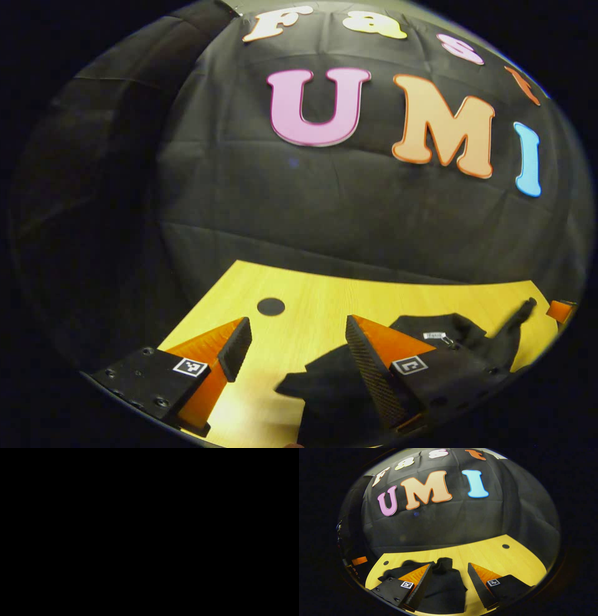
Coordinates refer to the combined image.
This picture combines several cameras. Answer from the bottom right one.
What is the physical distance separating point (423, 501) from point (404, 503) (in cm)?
17.6

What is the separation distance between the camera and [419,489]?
0.443m

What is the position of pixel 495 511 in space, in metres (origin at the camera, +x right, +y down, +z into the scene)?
(0.399, -0.258, 0.492)

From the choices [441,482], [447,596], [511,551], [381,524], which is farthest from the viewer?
[381,524]

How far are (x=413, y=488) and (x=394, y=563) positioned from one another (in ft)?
2.156

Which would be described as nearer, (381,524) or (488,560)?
(488,560)

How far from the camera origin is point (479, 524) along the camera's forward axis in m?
0.560

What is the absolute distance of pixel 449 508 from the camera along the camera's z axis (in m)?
0.522

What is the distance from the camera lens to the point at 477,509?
1.661ft

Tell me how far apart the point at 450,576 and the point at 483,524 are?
0.493 m

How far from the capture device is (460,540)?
637 millimetres

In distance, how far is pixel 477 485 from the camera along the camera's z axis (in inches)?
16.33

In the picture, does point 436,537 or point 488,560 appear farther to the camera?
point 436,537

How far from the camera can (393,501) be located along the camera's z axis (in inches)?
18.36

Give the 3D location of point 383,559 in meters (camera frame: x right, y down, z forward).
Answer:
(-0.556, 0.200, 0.472)

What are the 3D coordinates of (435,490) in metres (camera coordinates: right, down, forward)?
(-0.081, -0.403, 0.457)

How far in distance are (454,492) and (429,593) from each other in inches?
26.60

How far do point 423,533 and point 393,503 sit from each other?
16.54 inches

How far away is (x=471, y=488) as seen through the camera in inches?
17.04

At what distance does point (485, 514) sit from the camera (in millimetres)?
519

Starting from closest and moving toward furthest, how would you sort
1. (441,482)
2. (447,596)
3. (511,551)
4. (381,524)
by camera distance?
(447,596), (511,551), (441,482), (381,524)

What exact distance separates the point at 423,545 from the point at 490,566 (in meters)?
0.563

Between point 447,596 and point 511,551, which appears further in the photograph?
point 511,551
